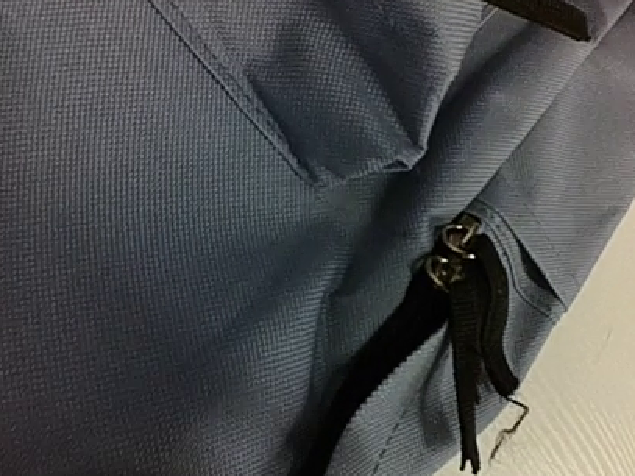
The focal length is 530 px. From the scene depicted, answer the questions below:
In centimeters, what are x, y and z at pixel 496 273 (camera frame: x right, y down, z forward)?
(4.7, 0.9, 13.4)

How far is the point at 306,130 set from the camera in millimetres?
117

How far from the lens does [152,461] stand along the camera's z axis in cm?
10.2

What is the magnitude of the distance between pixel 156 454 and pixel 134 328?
0.027 metres

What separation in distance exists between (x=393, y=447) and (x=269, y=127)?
0.080 metres

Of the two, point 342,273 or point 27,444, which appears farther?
point 342,273

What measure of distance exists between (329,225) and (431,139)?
0.036 meters

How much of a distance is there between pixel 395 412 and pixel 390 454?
0.037ft

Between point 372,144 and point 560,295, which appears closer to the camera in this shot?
point 372,144

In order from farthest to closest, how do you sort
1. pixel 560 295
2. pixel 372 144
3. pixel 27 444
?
1. pixel 560 295
2. pixel 372 144
3. pixel 27 444

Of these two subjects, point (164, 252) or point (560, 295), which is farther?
point (560, 295)

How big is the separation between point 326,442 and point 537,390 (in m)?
0.098

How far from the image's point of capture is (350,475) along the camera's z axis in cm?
11.4

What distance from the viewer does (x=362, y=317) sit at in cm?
12.3

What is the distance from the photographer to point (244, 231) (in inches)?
4.51

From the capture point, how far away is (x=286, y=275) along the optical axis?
0.119 m

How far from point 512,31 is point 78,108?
12.4 centimetres

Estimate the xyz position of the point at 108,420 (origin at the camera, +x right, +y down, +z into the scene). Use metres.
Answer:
(-0.043, 0.037, 0.099)

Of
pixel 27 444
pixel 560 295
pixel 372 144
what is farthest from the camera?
pixel 560 295

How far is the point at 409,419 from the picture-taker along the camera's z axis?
12.3 cm

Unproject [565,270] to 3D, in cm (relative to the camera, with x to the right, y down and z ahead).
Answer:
(7.8, 1.0, 15.5)

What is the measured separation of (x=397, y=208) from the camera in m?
0.132

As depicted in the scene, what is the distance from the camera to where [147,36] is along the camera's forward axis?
0.099m
